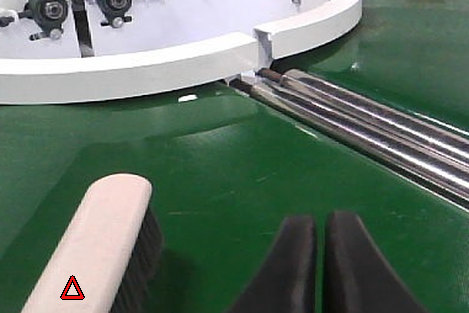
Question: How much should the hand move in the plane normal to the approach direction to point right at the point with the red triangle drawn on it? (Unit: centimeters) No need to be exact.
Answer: I'd say 11 cm to the left and 10 cm down.

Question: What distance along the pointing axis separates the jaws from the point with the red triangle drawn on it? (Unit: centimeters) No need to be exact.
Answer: That'd be 13 cm.

